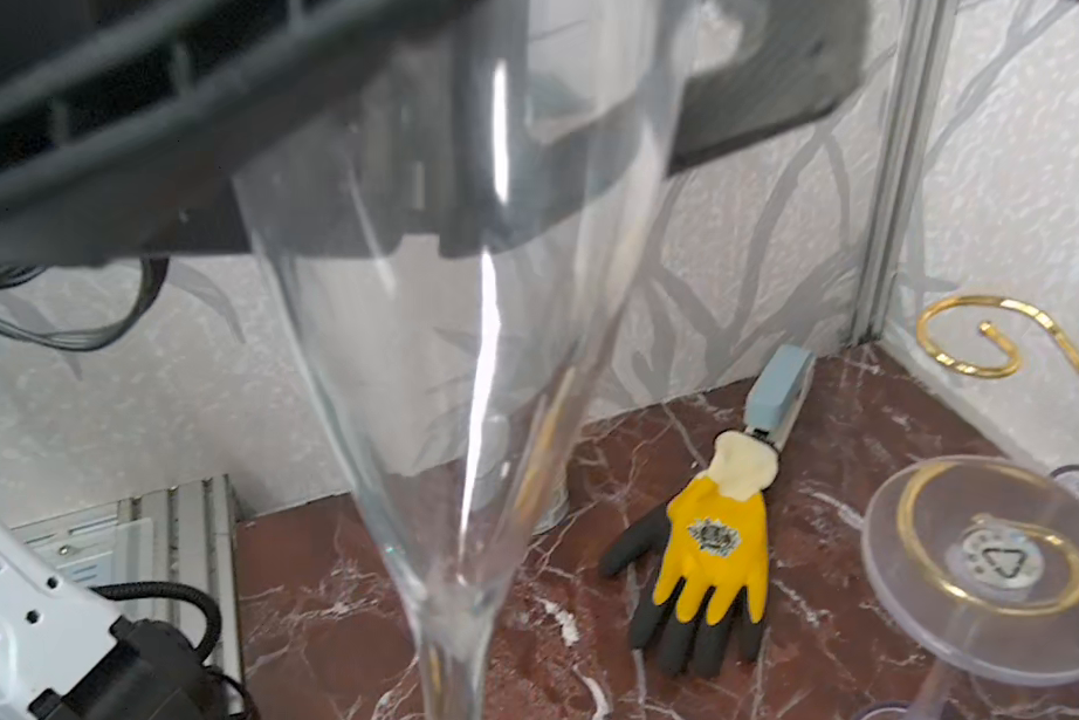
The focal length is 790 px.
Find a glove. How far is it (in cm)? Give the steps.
Pixel: (706, 598)
Edges: (613, 545), (768, 558)
Size in pixels = sqrt((768 - 613)^2 + (558 - 545)^2) = 156 px
Physical size: about 12.8 cm
Distance from the camera = focal length * physical size / size in pixels = 790 * 12.8 / 156 = 64.8 cm
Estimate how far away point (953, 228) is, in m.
0.822
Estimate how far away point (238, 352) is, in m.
0.693
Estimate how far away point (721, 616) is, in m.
0.600
